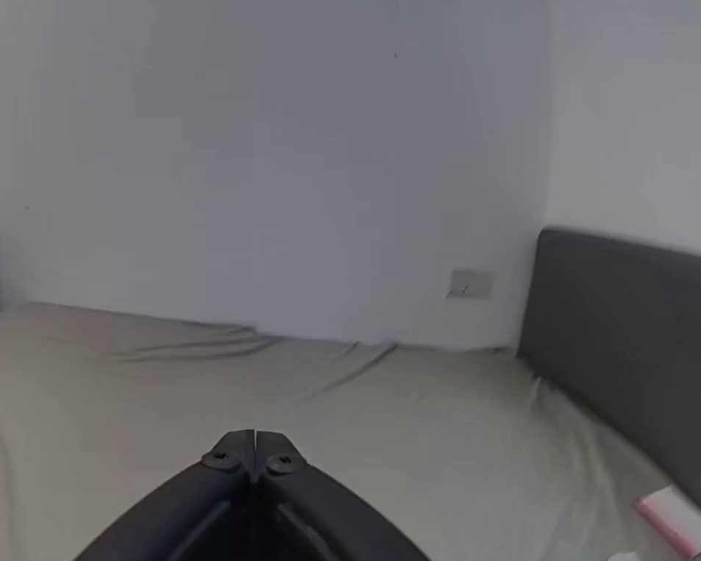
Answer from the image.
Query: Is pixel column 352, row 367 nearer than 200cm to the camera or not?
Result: Yes.
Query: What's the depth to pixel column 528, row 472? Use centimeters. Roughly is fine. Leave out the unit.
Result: 84
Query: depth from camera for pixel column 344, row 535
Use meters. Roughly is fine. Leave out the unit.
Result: 0.07
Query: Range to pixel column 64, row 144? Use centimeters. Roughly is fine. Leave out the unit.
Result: 126
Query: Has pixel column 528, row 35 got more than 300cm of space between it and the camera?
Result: No.
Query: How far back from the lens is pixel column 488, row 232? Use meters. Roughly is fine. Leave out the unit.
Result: 1.55
